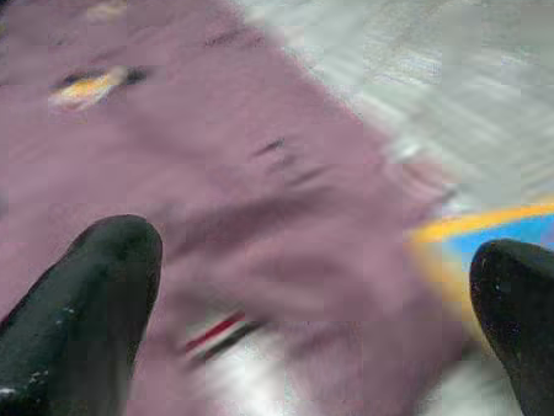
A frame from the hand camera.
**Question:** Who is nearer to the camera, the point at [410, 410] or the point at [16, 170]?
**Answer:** The point at [410, 410]

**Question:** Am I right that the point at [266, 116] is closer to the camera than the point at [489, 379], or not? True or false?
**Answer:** False

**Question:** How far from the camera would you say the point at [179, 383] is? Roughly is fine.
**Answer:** Roughly 203 mm

